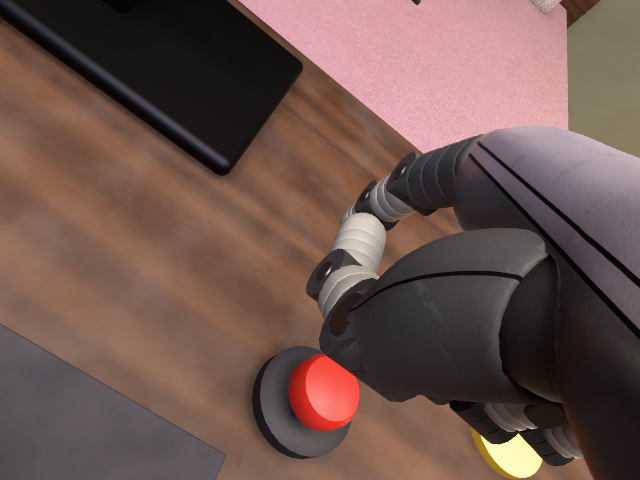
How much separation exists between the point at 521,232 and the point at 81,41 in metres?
0.356

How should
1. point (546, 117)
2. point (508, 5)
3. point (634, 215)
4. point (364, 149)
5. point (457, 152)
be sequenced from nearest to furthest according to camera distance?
point (634, 215), point (457, 152), point (364, 149), point (546, 117), point (508, 5)

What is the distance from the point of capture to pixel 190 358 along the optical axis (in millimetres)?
306

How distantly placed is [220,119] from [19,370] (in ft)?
0.711

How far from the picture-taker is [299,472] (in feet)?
1.018

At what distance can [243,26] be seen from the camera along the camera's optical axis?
1.479 feet

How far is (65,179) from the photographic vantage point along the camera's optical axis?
0.315 meters

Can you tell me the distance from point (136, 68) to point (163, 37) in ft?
0.148

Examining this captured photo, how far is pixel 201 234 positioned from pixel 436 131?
81.5 cm

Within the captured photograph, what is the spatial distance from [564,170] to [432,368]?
39 millimetres

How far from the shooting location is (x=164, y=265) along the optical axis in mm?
324

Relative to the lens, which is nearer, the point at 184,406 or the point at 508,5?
the point at 184,406

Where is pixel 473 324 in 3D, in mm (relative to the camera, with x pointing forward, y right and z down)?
(77, 23, 13)

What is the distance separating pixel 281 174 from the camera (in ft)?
1.372

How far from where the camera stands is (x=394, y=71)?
1084 millimetres

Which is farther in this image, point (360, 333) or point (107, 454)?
point (107, 454)

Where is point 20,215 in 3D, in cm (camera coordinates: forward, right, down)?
(29.0, -17.1, -1.4)

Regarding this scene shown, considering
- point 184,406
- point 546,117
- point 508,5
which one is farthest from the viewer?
point 508,5

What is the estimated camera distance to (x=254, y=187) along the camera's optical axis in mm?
396

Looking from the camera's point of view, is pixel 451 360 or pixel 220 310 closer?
pixel 451 360

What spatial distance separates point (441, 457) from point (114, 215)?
285 mm

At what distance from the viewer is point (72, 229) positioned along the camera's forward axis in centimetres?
30.3

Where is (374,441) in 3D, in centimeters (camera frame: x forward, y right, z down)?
(34.9, 3.7, 13.8)
